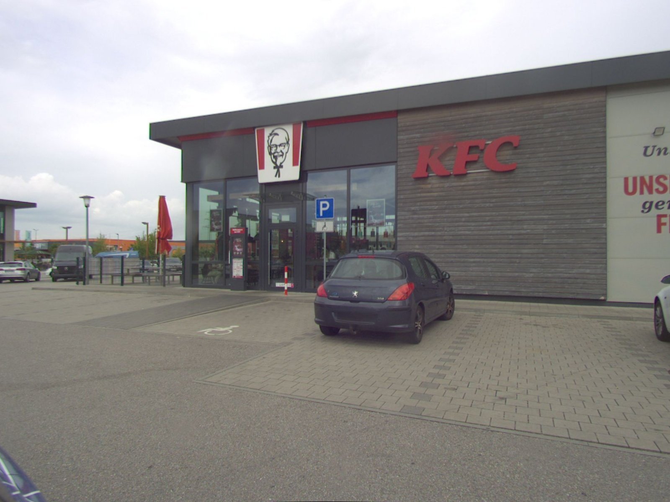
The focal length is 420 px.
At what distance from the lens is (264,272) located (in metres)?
14.9

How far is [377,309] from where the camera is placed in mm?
6382

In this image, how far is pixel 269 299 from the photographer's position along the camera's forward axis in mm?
12665

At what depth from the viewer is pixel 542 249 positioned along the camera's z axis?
36.7ft

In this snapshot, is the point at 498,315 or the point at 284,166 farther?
the point at 284,166

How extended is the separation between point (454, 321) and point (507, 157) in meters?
5.23

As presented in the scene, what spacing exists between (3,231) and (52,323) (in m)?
60.7

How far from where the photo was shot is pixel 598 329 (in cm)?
801

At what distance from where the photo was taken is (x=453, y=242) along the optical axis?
39.8 ft

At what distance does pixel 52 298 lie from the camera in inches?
565

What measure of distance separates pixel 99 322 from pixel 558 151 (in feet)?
39.2

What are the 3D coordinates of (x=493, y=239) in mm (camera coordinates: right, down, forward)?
(4401, -303, 11705)

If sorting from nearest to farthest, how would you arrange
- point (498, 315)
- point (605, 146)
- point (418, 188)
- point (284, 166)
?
1. point (498, 315)
2. point (605, 146)
3. point (418, 188)
4. point (284, 166)

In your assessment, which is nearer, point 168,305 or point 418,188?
point 168,305

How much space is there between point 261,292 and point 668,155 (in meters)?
12.1

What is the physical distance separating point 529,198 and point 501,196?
72 centimetres

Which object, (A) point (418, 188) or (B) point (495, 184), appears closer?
(B) point (495, 184)

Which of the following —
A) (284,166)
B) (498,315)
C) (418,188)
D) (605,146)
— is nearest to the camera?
(498,315)

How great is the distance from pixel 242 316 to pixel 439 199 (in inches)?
256

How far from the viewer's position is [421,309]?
244 inches

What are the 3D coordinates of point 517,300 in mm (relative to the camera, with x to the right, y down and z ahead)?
(4999, 1322, 11526)

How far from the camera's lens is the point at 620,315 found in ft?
29.9

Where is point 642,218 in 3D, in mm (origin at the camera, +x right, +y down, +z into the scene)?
(7572, -787, 10392)
